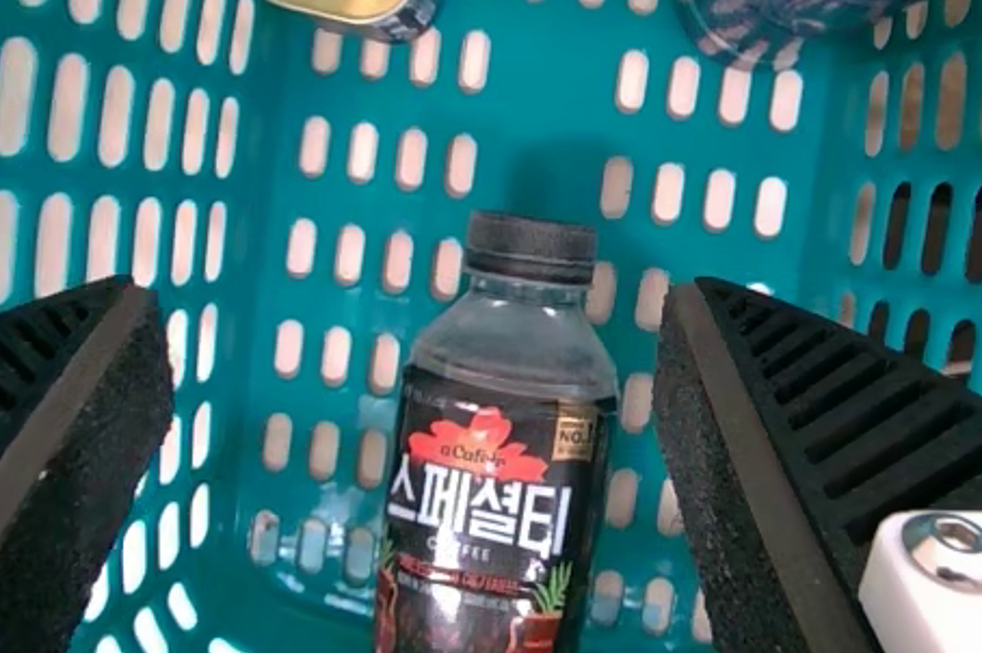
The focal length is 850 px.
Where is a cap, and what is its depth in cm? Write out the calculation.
Position in the image: (515, 247)
Opposite edges: (466, 240), (594, 258)
Apparent size = sqrt((594 - 466)^2 + (258 - 240)^2) = 129 px
Real size ≈ 3.9 cm
Distance = focal length * real size / apparent size = 850 * 3.9 / 129 = 25.7 cm
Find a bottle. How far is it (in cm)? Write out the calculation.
Position in the image: (509, 383)
Opposite edges: (391, 475), (601, 505)
Apparent size = sqrt((601 - 391)^2 + (505 - 475)^2) = 212 px
Real size ≈ 6.1 cm
Distance = focal length * real size / apparent size = 850 * 6.1 / 212 = 24.5 cm
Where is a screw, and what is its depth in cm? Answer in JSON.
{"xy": [952, 550], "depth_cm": 6.4}
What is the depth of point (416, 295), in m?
0.30
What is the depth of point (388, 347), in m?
0.30
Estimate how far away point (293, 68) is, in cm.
30.3
